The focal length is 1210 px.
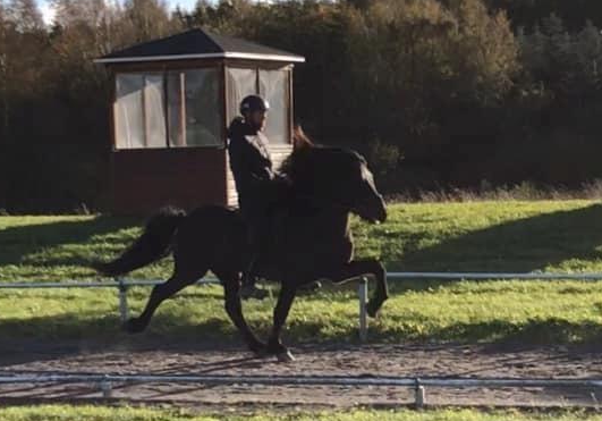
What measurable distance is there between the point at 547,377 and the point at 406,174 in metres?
37.6

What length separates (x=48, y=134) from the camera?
170 feet

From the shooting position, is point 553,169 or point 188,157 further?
point 553,169

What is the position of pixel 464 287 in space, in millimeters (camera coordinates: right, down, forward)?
(2244, 1059, 16567)

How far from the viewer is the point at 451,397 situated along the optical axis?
1011cm

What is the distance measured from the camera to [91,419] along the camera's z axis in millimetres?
9356

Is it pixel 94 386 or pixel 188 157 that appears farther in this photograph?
pixel 188 157

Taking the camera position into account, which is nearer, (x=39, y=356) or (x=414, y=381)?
(x=414, y=381)

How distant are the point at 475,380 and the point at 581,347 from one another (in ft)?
11.5

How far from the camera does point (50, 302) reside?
17.2 m

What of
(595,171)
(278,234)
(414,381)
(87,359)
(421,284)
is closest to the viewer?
(414,381)

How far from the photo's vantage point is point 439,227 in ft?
70.0

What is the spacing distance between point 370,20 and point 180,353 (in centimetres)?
4031

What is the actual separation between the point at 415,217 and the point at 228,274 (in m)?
10.9

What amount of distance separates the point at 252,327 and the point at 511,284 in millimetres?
3984

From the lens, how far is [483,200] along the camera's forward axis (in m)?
27.7

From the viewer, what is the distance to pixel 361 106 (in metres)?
50.7

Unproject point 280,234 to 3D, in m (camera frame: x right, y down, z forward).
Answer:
(-0.19, 0.22, 11.33)

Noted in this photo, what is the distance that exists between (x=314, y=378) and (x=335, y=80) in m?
41.6

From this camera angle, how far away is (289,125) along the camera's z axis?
87.2 ft

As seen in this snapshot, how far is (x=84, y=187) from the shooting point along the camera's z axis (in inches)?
1906

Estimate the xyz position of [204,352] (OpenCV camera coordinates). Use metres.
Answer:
(-1.09, 1.61, 13.68)

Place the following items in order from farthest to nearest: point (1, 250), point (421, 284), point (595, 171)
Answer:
point (595, 171)
point (1, 250)
point (421, 284)
